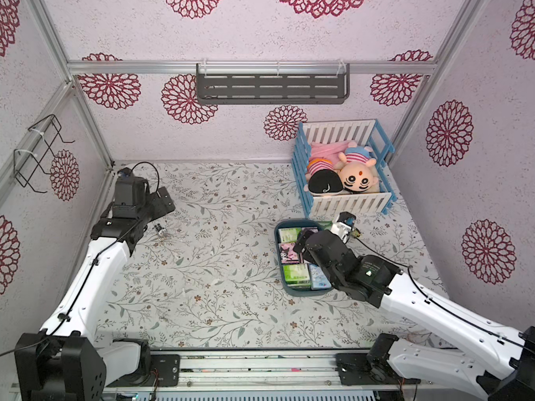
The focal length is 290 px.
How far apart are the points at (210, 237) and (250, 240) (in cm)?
13.8
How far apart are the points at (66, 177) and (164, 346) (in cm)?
62.8
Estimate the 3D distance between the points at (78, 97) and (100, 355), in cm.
83.9
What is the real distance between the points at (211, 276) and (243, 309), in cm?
14.3
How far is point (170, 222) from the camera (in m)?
1.05
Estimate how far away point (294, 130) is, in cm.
117.6
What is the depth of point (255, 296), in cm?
88.3
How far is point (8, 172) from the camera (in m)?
0.70
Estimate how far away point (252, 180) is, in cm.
117.8
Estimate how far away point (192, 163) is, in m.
1.24
